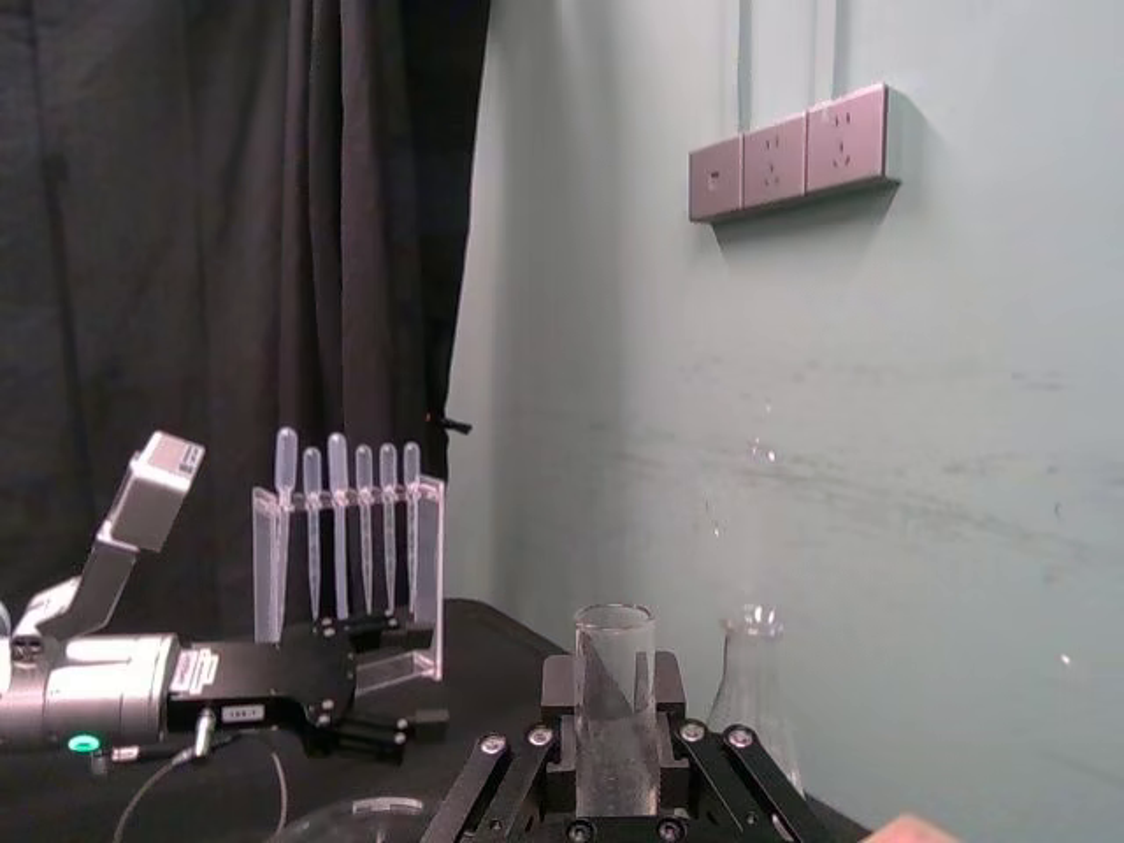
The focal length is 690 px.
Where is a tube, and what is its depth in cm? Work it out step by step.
Location: (615, 662)
Edge pixels: (577, 711), (654, 709)
Apparent size = √((654 - 577)² + (711 - 709)²) = 77 px
True size ≈ 1.6 cm
Distance from the camera = focal length · true size / apparent size = 690 · 1.6 / 77 = 14.3 cm
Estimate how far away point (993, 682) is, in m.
0.642
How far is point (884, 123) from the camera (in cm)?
66.9
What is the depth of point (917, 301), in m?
0.687
